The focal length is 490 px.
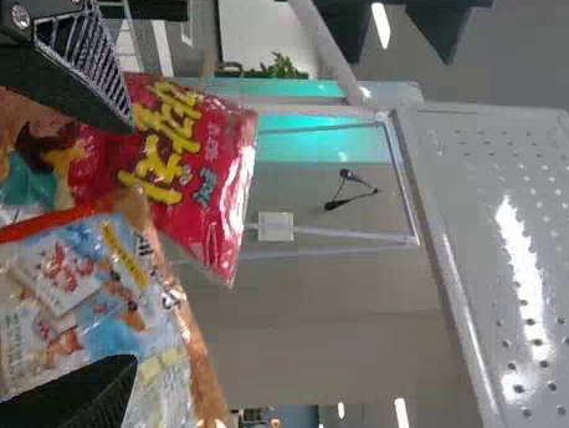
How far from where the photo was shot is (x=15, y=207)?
342 millimetres

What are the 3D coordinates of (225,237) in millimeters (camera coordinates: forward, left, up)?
(357, 42, -17)

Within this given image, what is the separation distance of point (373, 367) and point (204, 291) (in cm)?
69.5

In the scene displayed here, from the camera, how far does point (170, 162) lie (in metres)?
0.338

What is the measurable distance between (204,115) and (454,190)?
0.219m

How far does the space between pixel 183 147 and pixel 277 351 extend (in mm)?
1343

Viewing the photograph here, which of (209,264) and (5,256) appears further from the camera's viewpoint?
(209,264)

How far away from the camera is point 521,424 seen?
29.2 cm

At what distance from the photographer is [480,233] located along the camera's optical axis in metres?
0.391

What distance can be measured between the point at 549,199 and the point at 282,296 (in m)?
1.142

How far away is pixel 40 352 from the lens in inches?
9.22

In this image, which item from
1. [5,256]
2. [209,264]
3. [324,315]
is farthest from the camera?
[324,315]

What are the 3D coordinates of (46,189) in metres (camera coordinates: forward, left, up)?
(0.330, 0.153, 0.015)

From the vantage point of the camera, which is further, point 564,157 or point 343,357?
point 343,357

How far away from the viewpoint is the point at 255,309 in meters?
1.475

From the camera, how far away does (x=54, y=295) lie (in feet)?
0.814

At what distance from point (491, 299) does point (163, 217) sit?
0.242 metres

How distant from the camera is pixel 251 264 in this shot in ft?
5.174

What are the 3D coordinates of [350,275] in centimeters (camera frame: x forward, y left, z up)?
(154.8, -21.3, -19.8)

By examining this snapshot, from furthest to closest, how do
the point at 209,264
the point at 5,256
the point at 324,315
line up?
the point at 324,315, the point at 209,264, the point at 5,256

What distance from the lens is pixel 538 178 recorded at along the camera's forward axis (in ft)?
1.430

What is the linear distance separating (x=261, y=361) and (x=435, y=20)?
1292 mm

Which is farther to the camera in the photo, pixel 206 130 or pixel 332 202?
pixel 332 202
